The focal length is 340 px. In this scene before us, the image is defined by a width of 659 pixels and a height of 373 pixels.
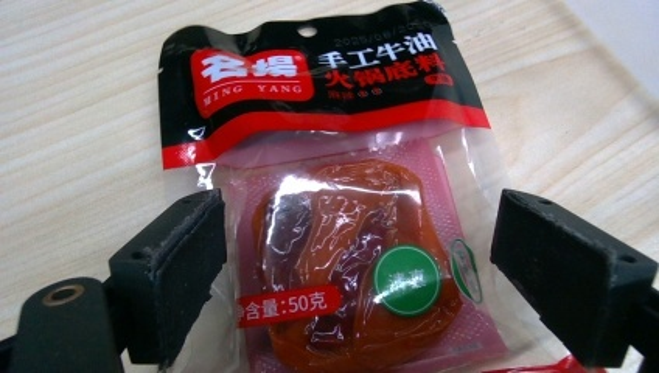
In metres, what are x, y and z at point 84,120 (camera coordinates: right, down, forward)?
(-0.100, -0.027, 0.137)

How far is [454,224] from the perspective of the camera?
0.314 feet

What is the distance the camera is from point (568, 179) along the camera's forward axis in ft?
0.40

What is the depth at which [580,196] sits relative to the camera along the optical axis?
11.8 cm

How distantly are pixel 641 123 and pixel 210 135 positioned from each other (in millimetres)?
159

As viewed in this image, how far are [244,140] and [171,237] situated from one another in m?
0.04

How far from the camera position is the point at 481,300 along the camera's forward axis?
9.2cm

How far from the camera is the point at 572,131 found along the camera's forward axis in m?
0.13

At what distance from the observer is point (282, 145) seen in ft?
0.34

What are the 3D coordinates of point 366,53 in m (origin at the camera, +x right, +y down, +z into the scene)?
(0.014, -0.052, 0.131)

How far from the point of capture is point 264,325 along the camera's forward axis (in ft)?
0.28

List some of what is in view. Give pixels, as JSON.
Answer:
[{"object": "packet", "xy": [342, 233]}]

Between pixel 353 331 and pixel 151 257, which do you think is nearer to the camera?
pixel 151 257

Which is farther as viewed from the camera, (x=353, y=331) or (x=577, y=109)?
(x=577, y=109)

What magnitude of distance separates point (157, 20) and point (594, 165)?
0.19 m

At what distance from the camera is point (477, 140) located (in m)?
0.12

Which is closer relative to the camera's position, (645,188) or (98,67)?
(645,188)

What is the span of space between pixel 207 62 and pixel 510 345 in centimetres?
13.3
